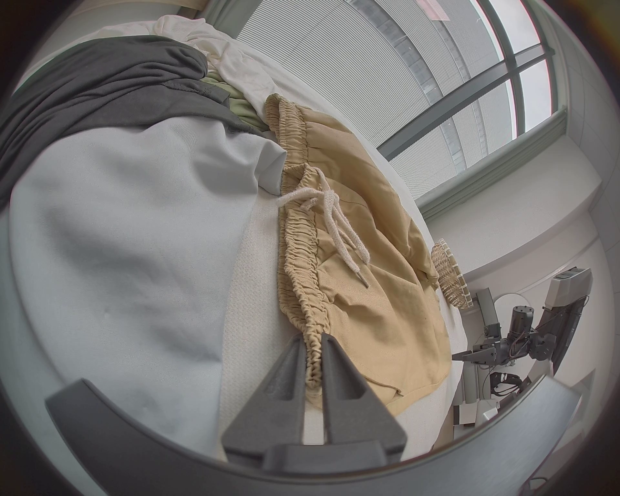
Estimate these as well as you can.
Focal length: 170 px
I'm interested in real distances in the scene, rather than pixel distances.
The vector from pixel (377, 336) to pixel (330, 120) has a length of 23.7 centimetres.
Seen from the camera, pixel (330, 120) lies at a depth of 17.2 centimetres.
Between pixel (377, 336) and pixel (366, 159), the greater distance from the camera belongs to pixel (366, 159).
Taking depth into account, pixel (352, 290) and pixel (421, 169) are 172.9 centimetres apart.
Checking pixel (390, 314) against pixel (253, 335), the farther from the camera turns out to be pixel (390, 314).
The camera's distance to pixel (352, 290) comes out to 13.2 centimetres.
